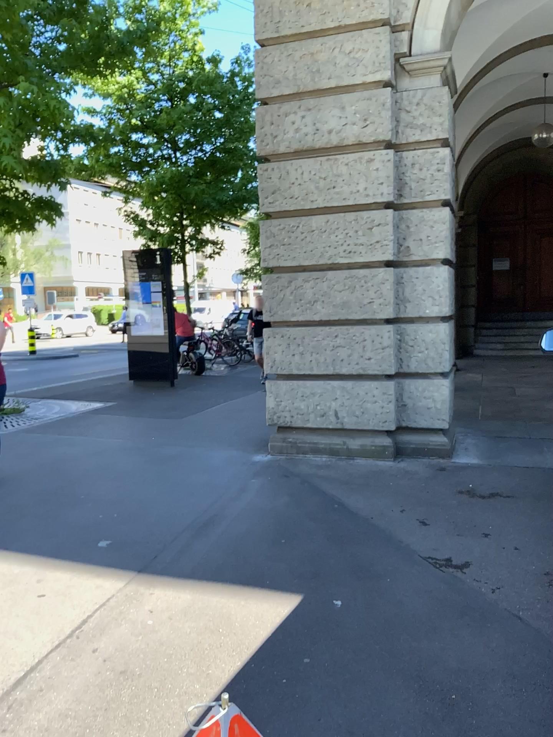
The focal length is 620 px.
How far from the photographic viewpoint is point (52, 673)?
2.40 metres

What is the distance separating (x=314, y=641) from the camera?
2.65 metres

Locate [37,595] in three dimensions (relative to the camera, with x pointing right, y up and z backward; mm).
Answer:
(-1203, -1150, -3092)

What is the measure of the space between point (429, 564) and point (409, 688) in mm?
1167

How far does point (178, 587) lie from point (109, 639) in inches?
21.9

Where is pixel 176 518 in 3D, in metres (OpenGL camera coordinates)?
(-0.70, -1.04, -4.21)

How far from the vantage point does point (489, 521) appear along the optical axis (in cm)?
406

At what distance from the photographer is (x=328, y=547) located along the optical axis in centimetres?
369

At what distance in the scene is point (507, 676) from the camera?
2.41 metres

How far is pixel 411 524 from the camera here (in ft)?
13.3

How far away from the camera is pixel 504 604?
9.75 feet

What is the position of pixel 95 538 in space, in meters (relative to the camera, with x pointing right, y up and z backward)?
(-1.14, -1.08, -3.87)

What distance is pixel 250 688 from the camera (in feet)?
7.66

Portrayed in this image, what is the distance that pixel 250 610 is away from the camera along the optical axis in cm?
292

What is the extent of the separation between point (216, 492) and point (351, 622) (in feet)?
6.97
